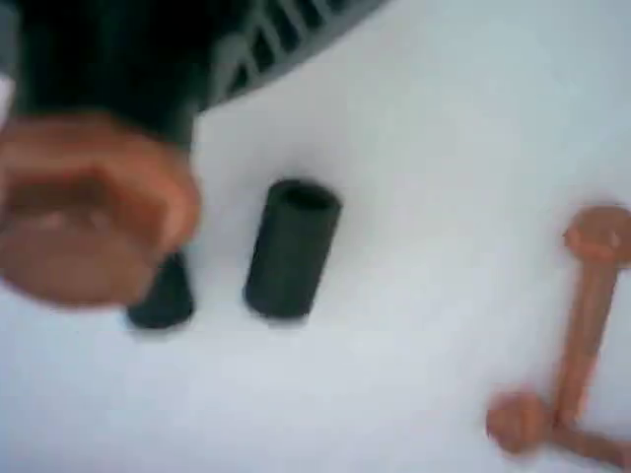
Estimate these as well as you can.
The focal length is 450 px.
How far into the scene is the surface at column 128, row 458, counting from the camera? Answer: It's 19.7 cm away.
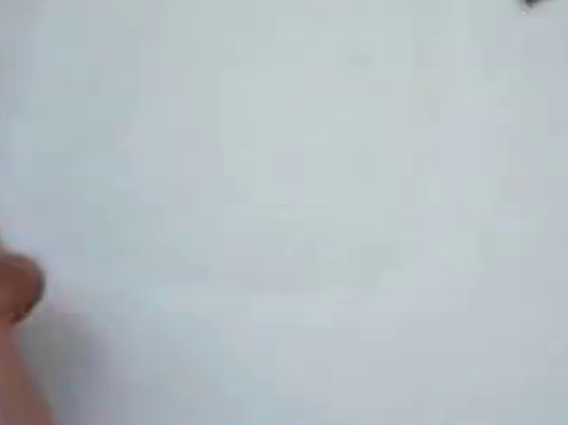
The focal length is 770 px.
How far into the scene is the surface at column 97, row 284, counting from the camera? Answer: It's 21.6 cm away.
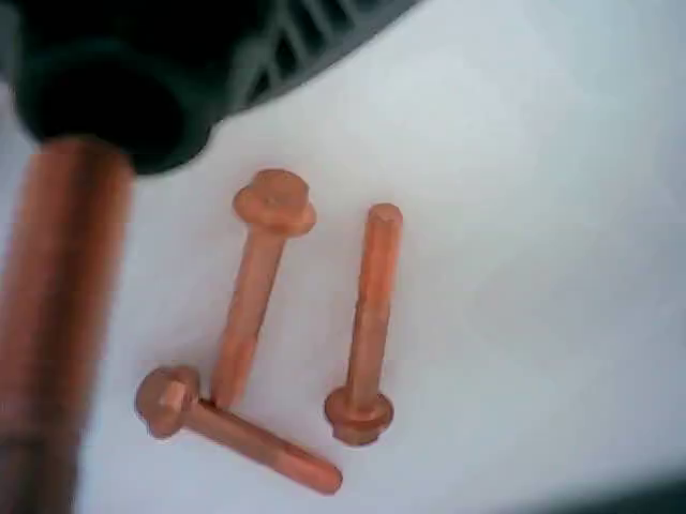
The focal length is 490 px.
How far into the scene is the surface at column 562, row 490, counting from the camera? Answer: It's 16.4 cm away.
